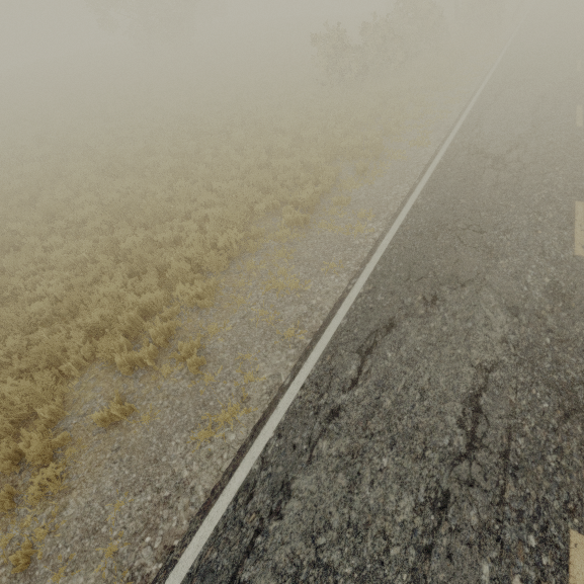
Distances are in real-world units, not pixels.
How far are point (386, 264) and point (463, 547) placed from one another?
482 cm

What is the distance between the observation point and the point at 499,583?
3.33 m

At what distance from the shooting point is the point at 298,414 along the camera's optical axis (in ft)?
16.0

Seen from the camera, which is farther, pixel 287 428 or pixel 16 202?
pixel 16 202

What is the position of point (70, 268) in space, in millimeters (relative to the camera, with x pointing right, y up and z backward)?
(-5827, 619, -8497)

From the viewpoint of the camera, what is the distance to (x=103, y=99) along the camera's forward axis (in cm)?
2118

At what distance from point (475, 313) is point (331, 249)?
3.42m

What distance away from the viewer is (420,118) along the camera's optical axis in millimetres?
13396

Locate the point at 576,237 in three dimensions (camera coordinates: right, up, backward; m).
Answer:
(6.03, 1.16, -6.85)

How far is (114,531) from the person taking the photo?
13.8 feet

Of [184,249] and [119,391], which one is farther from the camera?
[184,249]

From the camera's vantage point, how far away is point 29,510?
446 cm

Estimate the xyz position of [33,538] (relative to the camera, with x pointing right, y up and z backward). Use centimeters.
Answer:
(-329, -314, -418)

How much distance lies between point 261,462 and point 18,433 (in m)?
4.21

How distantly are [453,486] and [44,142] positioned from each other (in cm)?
1970

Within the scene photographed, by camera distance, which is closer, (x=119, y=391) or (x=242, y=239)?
(x=119, y=391)

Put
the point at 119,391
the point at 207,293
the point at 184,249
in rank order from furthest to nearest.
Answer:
the point at 184,249 → the point at 207,293 → the point at 119,391

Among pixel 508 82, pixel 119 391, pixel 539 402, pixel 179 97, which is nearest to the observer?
pixel 539 402

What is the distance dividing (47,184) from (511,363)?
15157 millimetres

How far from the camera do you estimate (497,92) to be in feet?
46.4

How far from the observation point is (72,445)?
508 centimetres

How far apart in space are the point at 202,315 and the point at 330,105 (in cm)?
1279

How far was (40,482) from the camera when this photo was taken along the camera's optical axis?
4.57 metres
